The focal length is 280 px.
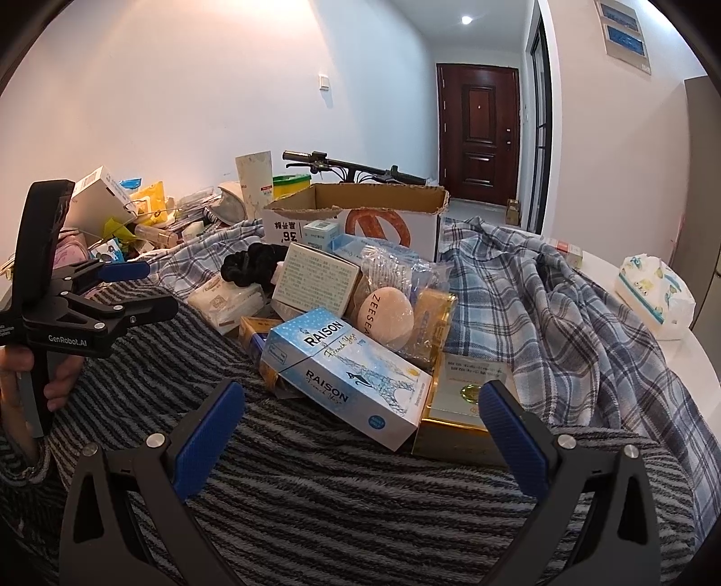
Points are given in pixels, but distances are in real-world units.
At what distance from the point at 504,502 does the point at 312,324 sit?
5.46 inches

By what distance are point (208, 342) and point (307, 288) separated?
0.326ft

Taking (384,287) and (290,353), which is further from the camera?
(384,287)

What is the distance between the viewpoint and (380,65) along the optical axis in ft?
5.20

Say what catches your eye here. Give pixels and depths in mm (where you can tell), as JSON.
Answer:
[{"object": "peach zeesea sponge", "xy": [385, 316], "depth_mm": 180}, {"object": "tissue pack", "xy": [654, 293]}, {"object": "blue raison box", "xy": [342, 374], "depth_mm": 134}, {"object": "gold-edged box", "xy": [464, 406], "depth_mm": 129}]

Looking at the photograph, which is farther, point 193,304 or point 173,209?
point 173,209

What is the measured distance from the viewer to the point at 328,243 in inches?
10.63

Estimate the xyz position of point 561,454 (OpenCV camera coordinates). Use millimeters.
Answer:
(56, 42, 52)

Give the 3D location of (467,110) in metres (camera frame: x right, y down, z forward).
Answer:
(1.519, -2.681, 2.998)

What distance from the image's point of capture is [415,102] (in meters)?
2.37

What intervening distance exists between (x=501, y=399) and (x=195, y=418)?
4.11 inches

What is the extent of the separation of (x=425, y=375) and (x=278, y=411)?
0.09 m

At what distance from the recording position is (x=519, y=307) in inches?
9.84

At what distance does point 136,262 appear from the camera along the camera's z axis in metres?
0.20

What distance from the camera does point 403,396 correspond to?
0.14 m

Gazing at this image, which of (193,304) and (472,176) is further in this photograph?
(472,176)

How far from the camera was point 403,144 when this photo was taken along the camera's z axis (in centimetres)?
232.2

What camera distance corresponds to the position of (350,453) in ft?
0.42
